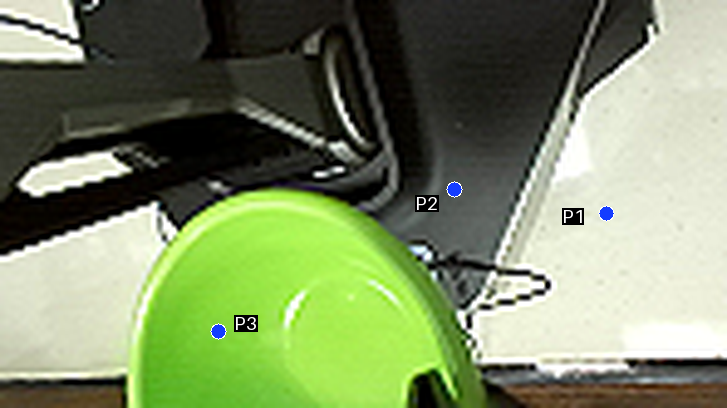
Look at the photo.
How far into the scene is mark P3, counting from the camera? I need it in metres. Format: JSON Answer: {"result_m": 0.177}
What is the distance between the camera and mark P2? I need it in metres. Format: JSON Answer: {"result_m": 0.403}
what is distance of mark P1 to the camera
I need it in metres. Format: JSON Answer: {"result_m": 0.657}
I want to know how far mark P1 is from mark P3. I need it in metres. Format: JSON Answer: {"result_m": 0.642}
